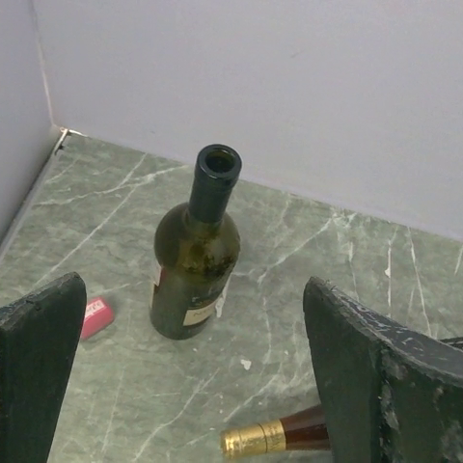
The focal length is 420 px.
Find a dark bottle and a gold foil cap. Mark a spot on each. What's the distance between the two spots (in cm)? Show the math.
Dark bottle: pixel (195, 235), depth ~ 32.1 cm
Gold foil cap: pixel (258, 439), depth ~ 40.8 cm
Difference across the image ~ 20.9 cm
Depth difference = 40.8 - 32.1 = 8.7 cm
Distance = sqrt(difference across the image**2 + depth difference**2) = sqrt(20.9**2 + 8.7**2) = 22.6 cm
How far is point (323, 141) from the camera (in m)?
0.556
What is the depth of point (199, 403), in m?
0.465
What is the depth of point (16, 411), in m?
0.097
